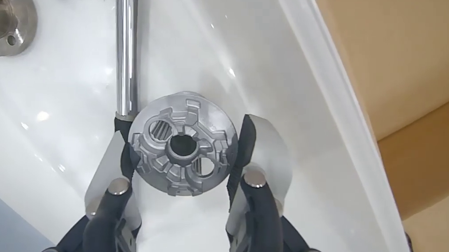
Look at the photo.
the round cast hub_width (millimetres) = 56
the round cast hub at (181,154) ↔ the steel rod at (128,43) distance (millimetres) = 86
the steel rod depth (millimetres) = 144
